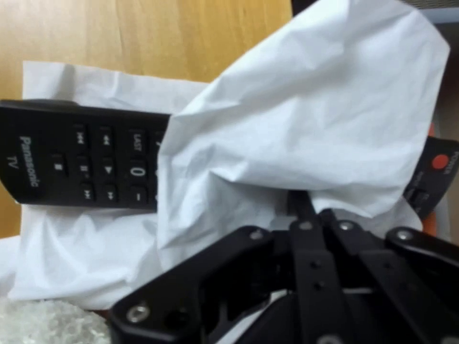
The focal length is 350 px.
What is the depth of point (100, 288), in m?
0.16
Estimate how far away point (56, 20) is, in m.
0.17
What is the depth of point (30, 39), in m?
0.17
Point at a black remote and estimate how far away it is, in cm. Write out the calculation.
Location: (72, 152)
Edge pixels: (73, 205), (78, 105)
Apparent size = √((78 - 73)² + (205 - 105)²) = 100 px
Actual size ≈ 4.6 cm
Distance from the camera = focal length · actual size / apparent size = 350 · 4.6 / 100 = 16.1 cm
